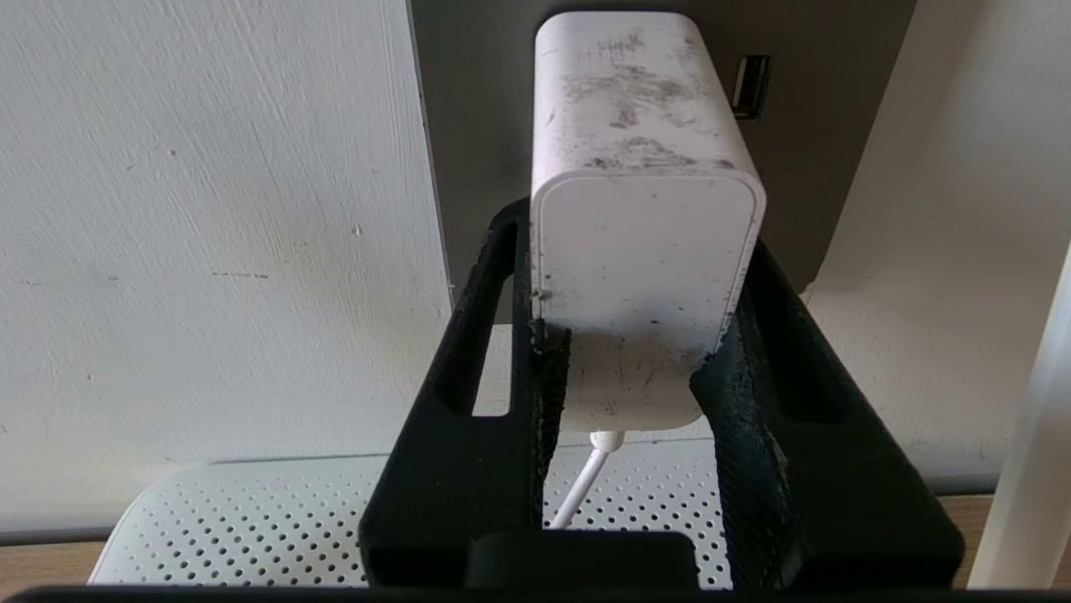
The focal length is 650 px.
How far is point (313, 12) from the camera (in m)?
0.115
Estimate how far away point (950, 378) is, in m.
0.192
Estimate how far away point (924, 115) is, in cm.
13.4
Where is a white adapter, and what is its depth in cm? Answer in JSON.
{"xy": [648, 198], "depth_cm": 8.4}
